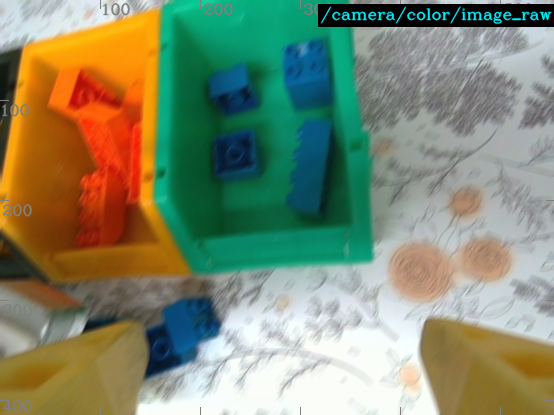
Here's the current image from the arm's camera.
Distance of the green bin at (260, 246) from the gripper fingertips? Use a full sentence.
From the fingertips, the distance to the green bin at (260, 246) comes to 11.9 cm.
